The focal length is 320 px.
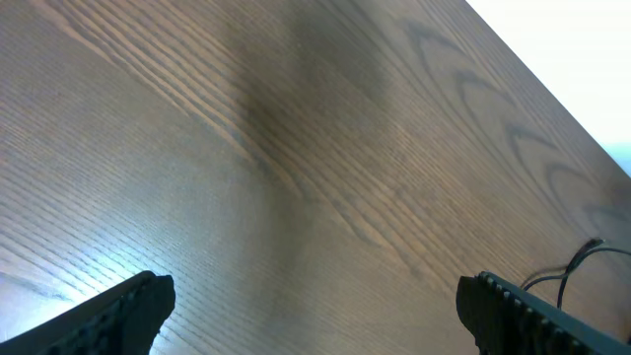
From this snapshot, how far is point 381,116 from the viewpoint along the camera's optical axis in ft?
1.251

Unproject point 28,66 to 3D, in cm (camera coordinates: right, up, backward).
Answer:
(-24.5, 9.4, -26.8)

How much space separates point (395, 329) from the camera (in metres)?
0.375

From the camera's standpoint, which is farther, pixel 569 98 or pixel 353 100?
pixel 569 98

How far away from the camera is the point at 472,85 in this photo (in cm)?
43.2

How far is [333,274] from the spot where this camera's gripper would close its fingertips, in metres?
0.267

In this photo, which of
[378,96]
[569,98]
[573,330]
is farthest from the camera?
[569,98]

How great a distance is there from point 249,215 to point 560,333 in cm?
28.6

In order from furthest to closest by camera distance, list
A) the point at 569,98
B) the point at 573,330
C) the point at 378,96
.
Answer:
the point at 569,98
the point at 378,96
the point at 573,330

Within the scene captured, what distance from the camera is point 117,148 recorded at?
0.287m

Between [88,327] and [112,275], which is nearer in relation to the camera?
[88,327]

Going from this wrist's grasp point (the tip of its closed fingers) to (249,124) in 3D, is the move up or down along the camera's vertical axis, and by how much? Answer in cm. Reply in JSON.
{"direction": "up", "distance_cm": 8.8}

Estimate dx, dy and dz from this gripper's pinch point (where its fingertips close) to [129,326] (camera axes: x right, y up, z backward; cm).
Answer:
(-4.7, -0.4, 1.5)

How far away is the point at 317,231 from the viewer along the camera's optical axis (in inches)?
13.70

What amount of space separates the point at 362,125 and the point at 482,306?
299 millimetres

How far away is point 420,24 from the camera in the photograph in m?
0.408

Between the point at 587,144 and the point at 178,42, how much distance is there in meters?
0.605

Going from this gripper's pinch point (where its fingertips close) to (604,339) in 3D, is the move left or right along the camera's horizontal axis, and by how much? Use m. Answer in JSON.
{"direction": "right", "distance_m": 0.055}

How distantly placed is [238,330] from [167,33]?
29.8 centimetres

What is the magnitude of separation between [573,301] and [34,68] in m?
0.720

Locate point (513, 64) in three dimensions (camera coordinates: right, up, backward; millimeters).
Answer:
(283, 164, -460)

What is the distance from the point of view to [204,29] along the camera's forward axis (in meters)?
0.318

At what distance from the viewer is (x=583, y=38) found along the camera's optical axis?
0.397 meters

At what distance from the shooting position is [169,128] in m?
0.303

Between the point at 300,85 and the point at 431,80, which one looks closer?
the point at 300,85

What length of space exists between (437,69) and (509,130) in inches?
5.63

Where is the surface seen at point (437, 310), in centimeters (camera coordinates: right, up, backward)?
(14.8, -16.4, -39.5)
